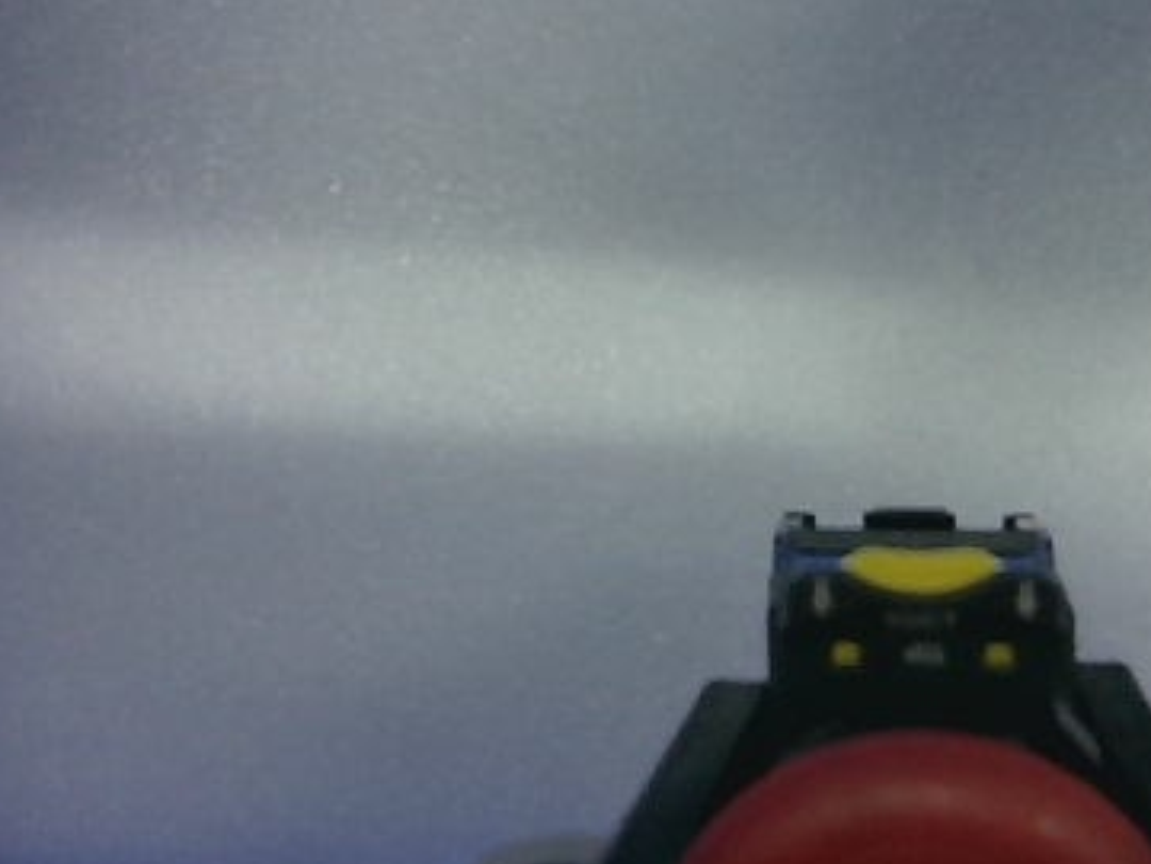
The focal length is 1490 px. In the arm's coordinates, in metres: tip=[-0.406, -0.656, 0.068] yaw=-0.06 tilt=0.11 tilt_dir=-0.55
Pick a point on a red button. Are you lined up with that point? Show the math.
Red button: pixel (900, 859)
Spot straight below the gripper: (856, 602)
Offset right in the picture ≈ -0.008 m, after correcting for the viewing angle (in raw pixels, the point is right of the landing spot)
Offset up in the picture ≈ 0.016 m, after correcting for the viewing angle (in raw pixels, the point is below the landing spot)
Picture right, in the arm's axes = (cos(yaw), sin(yaw)) = (cos(-0.06), sin(-0.06)) = (0.998, -0.060)
Picture up, in the arm's axes = (-sin(yaw), cos(yaw)) = (0.060, 0.998)
Move = offset right · picture right + offset up · picture up = -0.008 · (0.998, -0.060) + 0.016 · (0.060, 0.998) = (-0.007, 0.016) m
Target = tip + move = (-0.406, -0.656) + (-0.007, 0.016) = (-0.413, -0.640) m
Length of the move = √((-0.007)² + 0.016²) = 0.017 m
Lined up (within 0.02 m)? 0.017 < 0.02, so yes
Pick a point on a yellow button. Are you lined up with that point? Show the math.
Yellow button: pixel (900, 571)
Spot straight below the gripper: (856, 602)
Offset right in the picture ≈ -0.001 m
Offset up in the picture ≈ 0.024 m
Picture right, in the arm's axes = (cos(yaw), sin(yaw)) = (cos(-0.06), sin(-0.06)) = (0.998, -0.060)
Picture up, in the arm's axes = (-sin(yaw), cos(yaw)) = (0.060, 0.998)
Move = offset right · picture right + offset up · picture up = -0.001 · (0.998, -0.060) + 0.024 · (0.060, 0.998) = (0.000, 0.024) m
Target = tip + move = (-0.406, -0.656) + (0.000, 0.024) = (-0.406, -0.632) m
Length of the move = √(0.000² + 0.024²) = 0.024 m
Lined up (within 0.02 m)? 0.024 ≥ 0.02, so no
